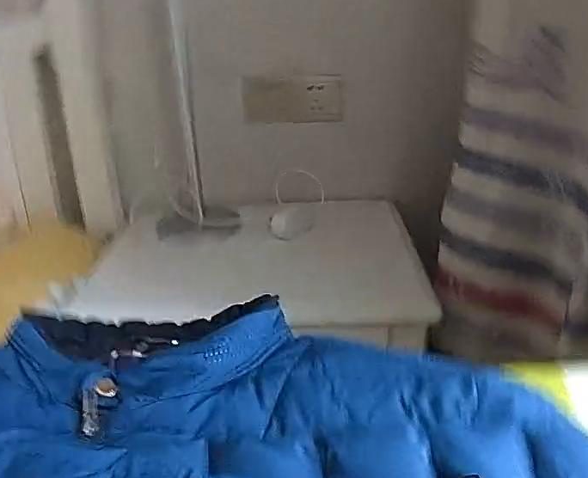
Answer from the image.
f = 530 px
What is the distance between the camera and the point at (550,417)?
Depth: 24.3 cm.
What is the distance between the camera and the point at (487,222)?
Depth: 72.3 cm.
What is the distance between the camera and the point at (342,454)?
Depth: 21.6 cm.
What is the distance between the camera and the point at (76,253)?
Depth: 89.0 cm.
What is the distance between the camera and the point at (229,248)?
Depth: 86.1 cm.
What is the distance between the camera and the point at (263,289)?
Depth: 75.2 cm.
